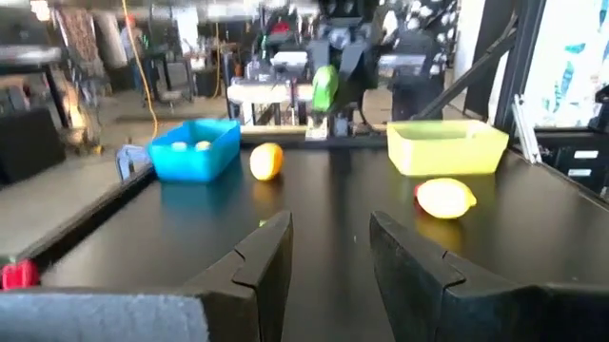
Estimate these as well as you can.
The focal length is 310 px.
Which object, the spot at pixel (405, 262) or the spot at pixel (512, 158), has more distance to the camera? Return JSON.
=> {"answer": "spot at pixel (512, 158)"}
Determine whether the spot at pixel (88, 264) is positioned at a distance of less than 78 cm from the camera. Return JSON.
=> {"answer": true}
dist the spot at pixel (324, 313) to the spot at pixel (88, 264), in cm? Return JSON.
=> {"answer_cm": 26.8}
